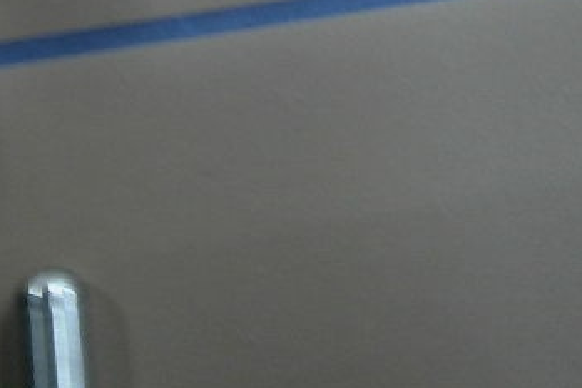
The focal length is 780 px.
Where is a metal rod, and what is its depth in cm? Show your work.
Position in the image: (56, 296)
Endpoints: (34, 382), (85, 379)
Size in the image = √((85 - 34)² + (382 - 379)²) = 51 px
Physical size ≈ 1.7 cm
Distance = focal length · physical size / size in the image = 780 · 1.7 / 51 = 26.0 cm
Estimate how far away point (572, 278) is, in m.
0.287
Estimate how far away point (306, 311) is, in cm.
28.3
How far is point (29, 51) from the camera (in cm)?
29.4
